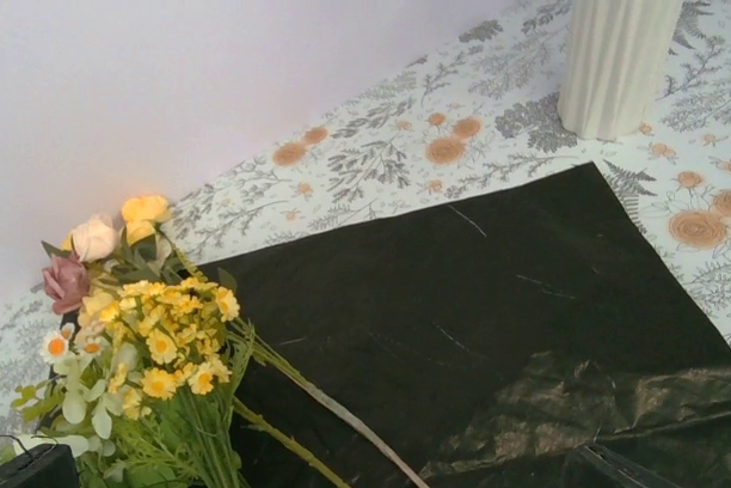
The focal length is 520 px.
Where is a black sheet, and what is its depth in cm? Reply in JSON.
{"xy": [490, 317], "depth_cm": 42.0}
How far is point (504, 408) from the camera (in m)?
0.374
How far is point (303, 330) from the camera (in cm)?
46.2
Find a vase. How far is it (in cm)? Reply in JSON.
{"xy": [620, 29], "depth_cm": 41.8}
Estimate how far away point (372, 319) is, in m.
0.450
